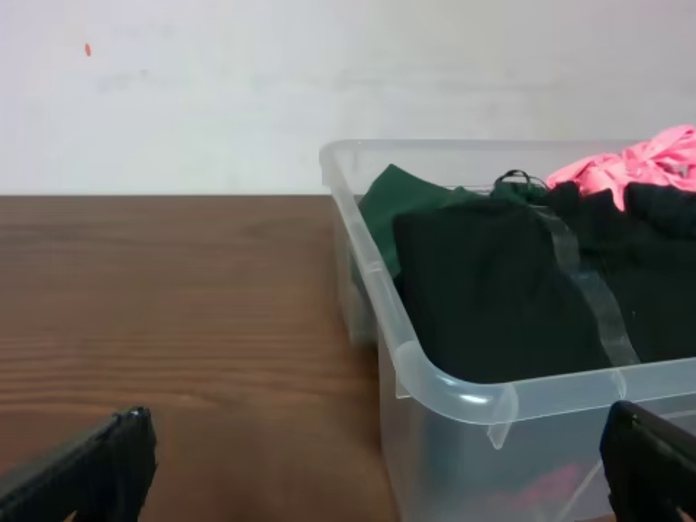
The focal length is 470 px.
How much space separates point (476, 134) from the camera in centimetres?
60.8

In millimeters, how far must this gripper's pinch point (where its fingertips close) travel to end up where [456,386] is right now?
73

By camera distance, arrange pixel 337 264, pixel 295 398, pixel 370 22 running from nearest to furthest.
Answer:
pixel 295 398, pixel 337 264, pixel 370 22

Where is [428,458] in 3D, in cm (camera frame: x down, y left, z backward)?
(8.6, -3.5, -20.3)

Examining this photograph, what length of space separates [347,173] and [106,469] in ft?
1.020

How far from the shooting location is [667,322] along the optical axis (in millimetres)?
202

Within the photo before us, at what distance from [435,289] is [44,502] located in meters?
0.166

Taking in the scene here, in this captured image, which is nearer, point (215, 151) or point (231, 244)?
point (231, 244)

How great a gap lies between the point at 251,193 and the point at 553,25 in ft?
1.391

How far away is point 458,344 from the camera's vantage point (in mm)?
194

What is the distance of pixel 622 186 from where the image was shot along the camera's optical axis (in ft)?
1.087

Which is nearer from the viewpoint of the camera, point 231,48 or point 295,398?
point 295,398

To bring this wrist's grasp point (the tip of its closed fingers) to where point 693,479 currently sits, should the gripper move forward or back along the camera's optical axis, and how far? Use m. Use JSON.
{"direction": "back", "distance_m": 0.029}

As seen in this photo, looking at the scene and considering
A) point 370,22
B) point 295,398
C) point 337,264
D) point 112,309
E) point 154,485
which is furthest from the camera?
point 370,22

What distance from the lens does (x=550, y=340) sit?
0.644 ft

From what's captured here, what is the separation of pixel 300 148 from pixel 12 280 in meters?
0.333

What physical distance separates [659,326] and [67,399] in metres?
0.350

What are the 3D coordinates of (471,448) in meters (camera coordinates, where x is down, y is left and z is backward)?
(0.075, -0.050, -0.186)

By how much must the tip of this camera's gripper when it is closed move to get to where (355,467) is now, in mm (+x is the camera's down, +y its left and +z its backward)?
(90, -2, -186)

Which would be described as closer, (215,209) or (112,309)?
(112,309)

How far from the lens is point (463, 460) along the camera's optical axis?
192mm

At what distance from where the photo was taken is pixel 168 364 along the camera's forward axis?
0.350 m

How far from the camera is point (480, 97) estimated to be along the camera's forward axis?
58.5cm

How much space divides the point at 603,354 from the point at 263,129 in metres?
0.481

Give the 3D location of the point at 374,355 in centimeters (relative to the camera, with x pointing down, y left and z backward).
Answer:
(7.4, -2.1, -36.7)

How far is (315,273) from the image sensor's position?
18.24 inches

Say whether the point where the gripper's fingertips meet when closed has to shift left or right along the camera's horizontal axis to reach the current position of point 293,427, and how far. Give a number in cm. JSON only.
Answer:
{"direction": "left", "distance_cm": 3.8}
